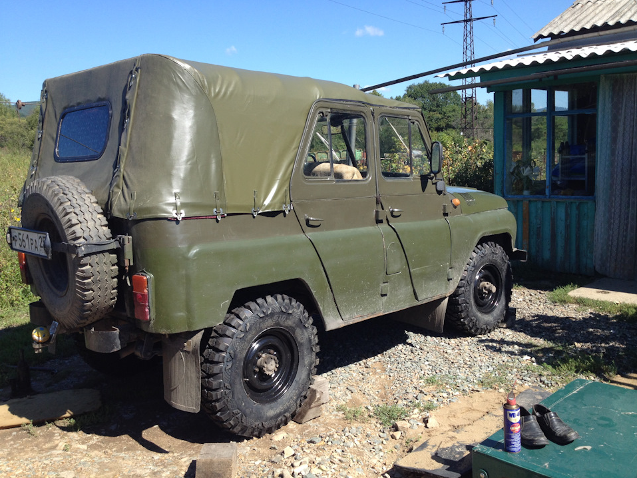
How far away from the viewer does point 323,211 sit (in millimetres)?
4328

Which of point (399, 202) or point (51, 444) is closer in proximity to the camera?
point (51, 444)

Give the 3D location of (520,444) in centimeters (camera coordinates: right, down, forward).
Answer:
(109, 111, 305)

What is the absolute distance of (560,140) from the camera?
8763mm

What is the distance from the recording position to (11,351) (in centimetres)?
565

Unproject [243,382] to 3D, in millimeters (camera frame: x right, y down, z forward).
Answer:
(-502, 966, 3813)

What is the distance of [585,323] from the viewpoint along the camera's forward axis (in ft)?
20.7

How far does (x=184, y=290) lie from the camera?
3440mm

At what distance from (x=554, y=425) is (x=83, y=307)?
9.33ft

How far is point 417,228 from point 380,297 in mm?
767

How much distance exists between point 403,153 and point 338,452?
262 centimetres

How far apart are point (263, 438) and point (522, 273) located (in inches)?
232

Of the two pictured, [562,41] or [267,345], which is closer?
[267,345]

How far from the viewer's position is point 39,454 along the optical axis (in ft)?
12.4

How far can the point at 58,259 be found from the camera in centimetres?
392

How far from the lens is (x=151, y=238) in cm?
342

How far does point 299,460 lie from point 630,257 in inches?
253

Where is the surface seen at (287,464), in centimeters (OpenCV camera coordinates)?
(-20, 145, 363)

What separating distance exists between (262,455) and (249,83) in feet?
8.36

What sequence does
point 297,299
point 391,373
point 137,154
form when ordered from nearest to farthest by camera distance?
point 137,154, point 297,299, point 391,373

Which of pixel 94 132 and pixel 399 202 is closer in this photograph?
pixel 94 132

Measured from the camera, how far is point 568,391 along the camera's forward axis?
3.86 metres

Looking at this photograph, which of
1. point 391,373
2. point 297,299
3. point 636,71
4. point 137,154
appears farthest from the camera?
point 636,71
